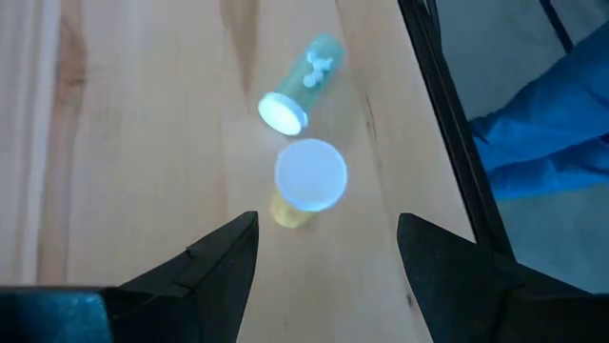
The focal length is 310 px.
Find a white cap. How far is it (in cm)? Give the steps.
Pixel: (282, 113)
Edges: (262, 97), (302, 129)
Span in pixels = √((302 - 262)² + (129 - 97)²) = 51 px
Real span ≈ 2.8 cm
Depth = focal length × real span / span in pixels = 310 × 2.8 / 51 = 17.0 cm
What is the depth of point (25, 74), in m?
0.170
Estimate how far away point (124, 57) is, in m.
0.184
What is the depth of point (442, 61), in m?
0.229
